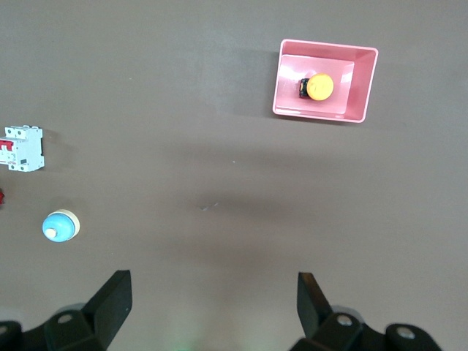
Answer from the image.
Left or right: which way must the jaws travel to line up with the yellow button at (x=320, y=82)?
right
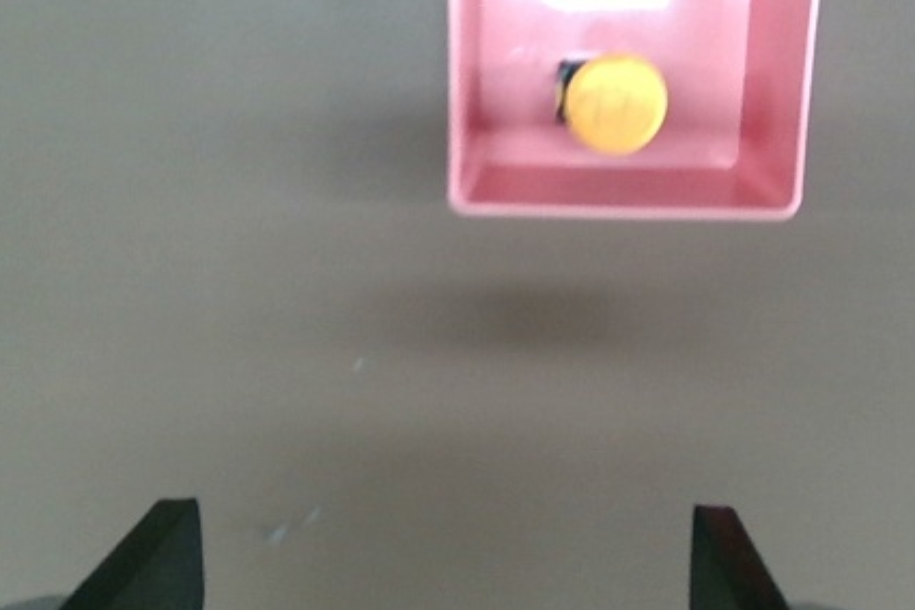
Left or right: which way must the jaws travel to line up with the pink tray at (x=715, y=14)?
right
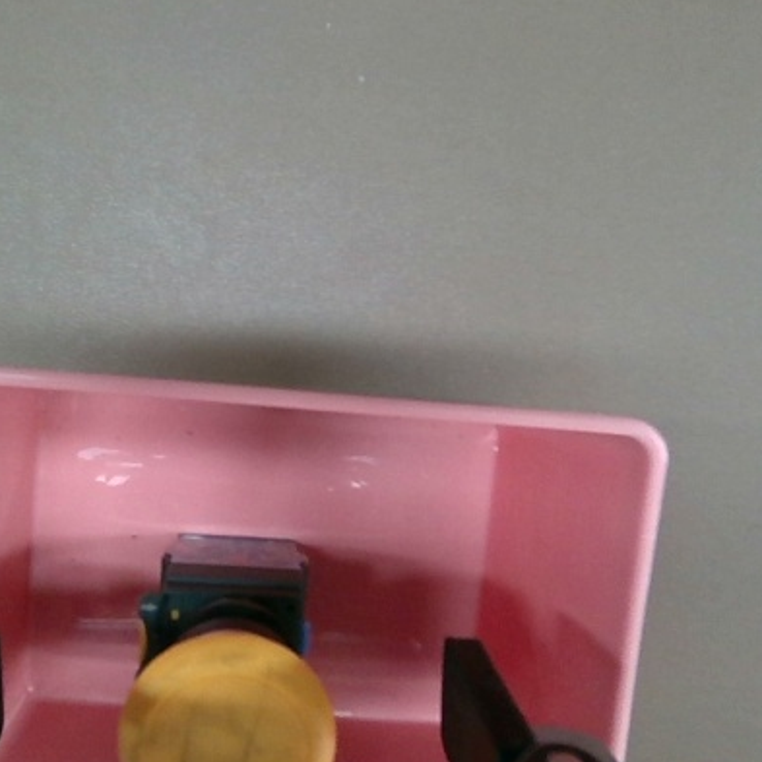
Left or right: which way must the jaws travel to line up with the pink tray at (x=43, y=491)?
left
